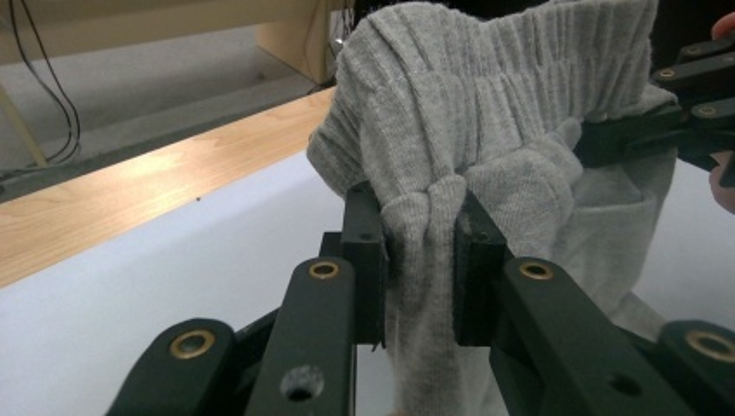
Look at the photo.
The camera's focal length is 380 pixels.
Prompt: How much distance separates the camera from the shorts at 520,104? A rough figure will do.
Response: About 120 mm from the camera.

Prompt: What's the depth to the surface at 58,375? A rough figure will do.
Response: I'd say 178 mm.

Prompt: Going by depth from the camera, is the surface at 425,141 the nearer one relative to the surface at 546,61?
Response: Yes

Prompt: Say how much deeper the surface at 484,32 sits than the surface at 553,273. A rough figure will do.
Response: 41 mm more distance.

Prompt: What depth would a depth sensor at the camera report for the surface at 602,172? A rough figure will do.
Response: I'd estimate 152 mm.

Prompt: Along the viewing direction, how far away is the surface at 687,182? A rough figure will do.
Response: About 358 mm from the camera.

Prompt: From the shorts at 520,104, how far is the surface at 553,273? A rough figure will do.
Response: My estimate is 67 mm.

